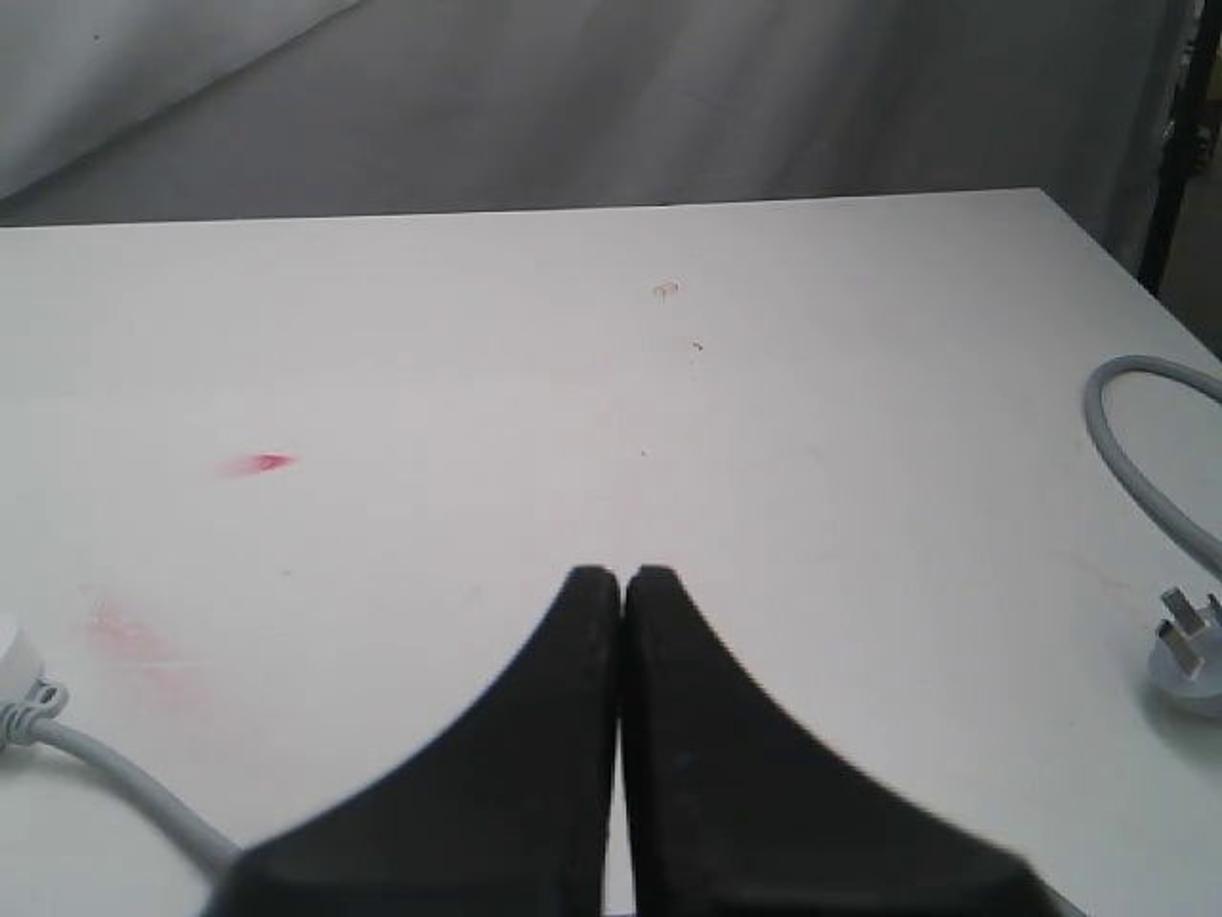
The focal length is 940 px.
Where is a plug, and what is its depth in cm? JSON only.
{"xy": [1186, 658], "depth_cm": 29.1}
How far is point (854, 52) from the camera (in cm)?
91.7
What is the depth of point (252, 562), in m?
0.382
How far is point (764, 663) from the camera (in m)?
0.333
